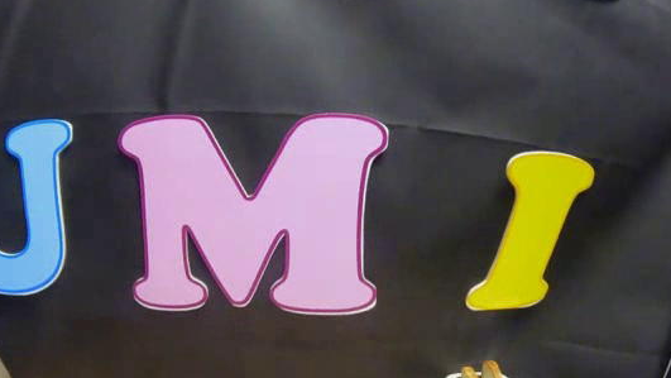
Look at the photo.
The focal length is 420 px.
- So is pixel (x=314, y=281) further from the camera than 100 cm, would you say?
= No.
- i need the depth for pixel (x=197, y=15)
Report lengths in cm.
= 50
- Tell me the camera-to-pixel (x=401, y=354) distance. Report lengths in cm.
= 59
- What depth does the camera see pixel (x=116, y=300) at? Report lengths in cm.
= 53
